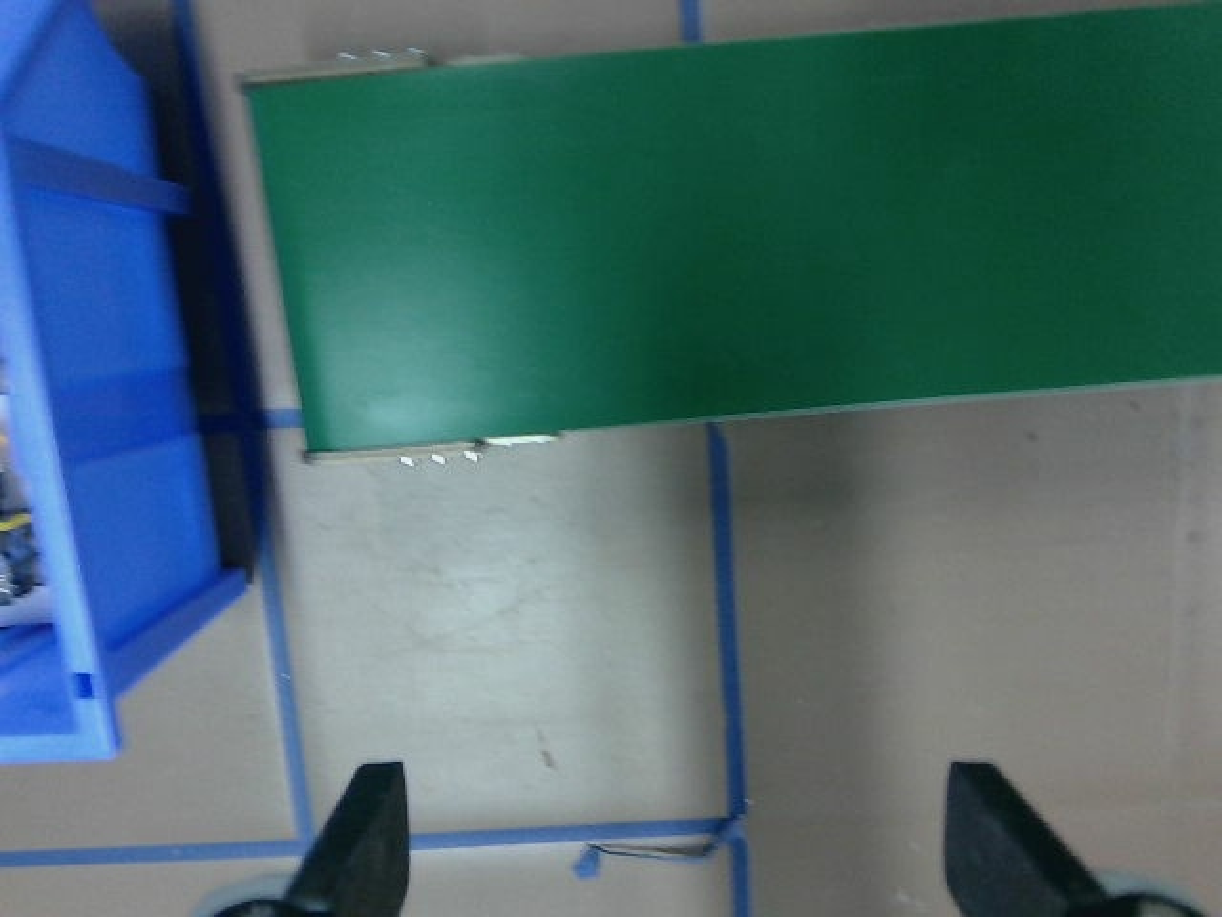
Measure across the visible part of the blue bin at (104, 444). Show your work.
Real span ≈ 27.4 cm
Edges: (122, 60), (122, 692)
Span in the image = 692 - 60 = 632 px
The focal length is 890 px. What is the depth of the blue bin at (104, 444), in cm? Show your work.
Distance = focal length · real span / span in the image = 890 · 27.4 / 632 = 38.6 cm
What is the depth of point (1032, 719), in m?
0.480
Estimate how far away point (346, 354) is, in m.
0.378
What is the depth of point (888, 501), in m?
0.459
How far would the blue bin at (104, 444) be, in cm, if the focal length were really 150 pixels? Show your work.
Distance = focal length · real span / span in the image = 150 · 27.4 / 632 = 6.5 cm
